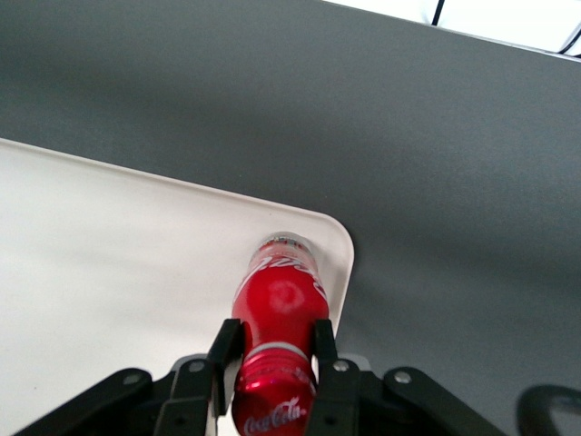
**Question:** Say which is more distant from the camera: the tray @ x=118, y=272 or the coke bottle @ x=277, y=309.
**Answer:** the tray

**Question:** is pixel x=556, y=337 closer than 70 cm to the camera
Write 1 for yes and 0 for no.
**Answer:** 1

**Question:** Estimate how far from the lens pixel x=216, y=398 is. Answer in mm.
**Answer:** 111 mm

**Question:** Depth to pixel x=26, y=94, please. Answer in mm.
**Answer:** 304 mm

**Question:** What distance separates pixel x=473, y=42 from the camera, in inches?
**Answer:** 11.8 in

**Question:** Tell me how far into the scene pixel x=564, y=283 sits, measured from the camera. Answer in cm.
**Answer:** 29.9 cm

